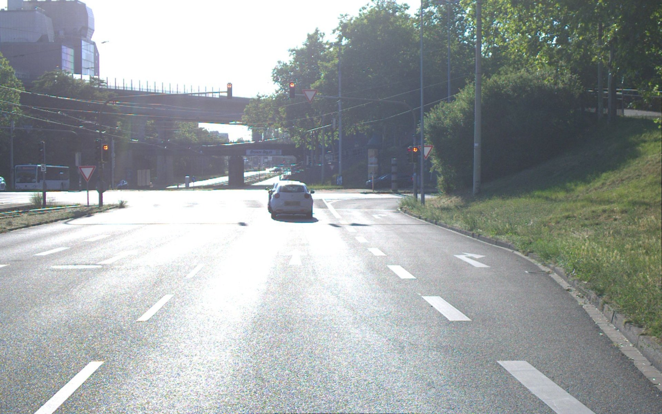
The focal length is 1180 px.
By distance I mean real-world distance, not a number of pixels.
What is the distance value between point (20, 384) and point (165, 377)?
1.11 metres

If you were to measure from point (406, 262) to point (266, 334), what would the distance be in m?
10.9

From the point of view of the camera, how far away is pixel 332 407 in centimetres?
801

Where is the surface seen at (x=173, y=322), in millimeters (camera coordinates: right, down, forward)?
(-1677, 1286, 12802)

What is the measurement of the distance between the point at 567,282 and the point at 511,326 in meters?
6.08

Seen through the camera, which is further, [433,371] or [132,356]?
[132,356]

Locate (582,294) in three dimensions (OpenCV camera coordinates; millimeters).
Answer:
(3526, 1269, 16444)

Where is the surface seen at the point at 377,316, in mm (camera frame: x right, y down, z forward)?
(556, 1279, 13373)

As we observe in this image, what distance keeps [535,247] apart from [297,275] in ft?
30.6

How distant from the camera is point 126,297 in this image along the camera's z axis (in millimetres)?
15320

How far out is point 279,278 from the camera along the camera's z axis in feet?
60.3

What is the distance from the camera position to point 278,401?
8.33m

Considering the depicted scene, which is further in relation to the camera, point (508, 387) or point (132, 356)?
point (132, 356)

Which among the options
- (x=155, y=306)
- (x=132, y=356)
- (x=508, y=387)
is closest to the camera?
(x=508, y=387)

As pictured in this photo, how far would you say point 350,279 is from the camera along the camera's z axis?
18.5 m

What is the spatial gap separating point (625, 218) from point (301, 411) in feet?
88.9

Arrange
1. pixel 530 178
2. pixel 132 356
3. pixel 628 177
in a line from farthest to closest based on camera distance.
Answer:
pixel 530 178, pixel 628 177, pixel 132 356

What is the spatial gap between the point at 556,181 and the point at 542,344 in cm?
4110

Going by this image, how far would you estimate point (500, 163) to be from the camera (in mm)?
61023

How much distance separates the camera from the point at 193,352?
34.6ft

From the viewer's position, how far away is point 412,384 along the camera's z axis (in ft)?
29.2

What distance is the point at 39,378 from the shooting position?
9105 mm
